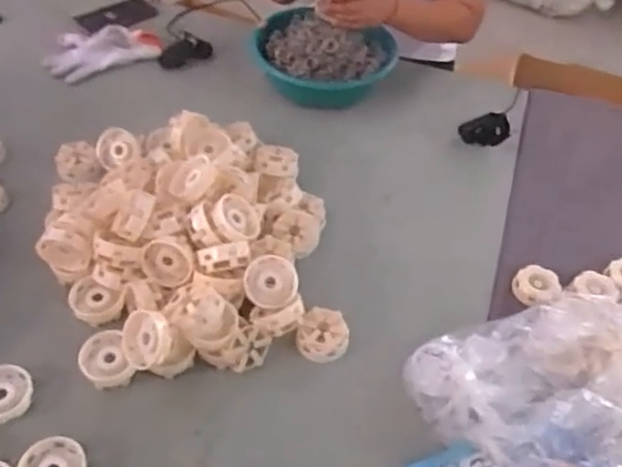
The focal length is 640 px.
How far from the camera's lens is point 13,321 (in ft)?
2.776

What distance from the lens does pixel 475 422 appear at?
0.713 metres

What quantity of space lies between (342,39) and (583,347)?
2.140ft

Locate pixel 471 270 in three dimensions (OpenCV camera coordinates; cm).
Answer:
(24.5, 5.6, 97.0)

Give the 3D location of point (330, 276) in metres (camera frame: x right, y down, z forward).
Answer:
(0.031, 0.067, 0.983)

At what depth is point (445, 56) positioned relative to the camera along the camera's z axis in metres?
1.409

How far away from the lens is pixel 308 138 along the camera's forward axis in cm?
113.7

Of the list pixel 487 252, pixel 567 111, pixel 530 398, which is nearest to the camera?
pixel 530 398

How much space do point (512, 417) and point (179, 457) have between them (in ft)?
1.246

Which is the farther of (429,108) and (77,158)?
(429,108)

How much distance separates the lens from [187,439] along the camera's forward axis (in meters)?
0.740

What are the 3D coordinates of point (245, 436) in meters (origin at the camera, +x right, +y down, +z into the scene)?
(-0.077, 0.239, 0.750)

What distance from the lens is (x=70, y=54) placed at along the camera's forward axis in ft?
4.018

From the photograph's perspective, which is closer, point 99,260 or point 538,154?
point 99,260

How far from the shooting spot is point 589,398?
67.4 cm

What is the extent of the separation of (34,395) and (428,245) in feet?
1.960

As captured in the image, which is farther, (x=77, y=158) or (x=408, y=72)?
(x=408, y=72)

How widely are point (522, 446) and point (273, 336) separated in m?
0.313

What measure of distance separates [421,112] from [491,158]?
0.502 ft

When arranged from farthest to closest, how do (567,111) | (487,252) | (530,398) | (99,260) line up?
(567,111) > (487,252) > (99,260) > (530,398)

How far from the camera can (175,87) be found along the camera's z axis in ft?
3.980

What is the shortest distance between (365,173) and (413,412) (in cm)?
45.9

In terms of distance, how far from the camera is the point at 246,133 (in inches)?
40.43
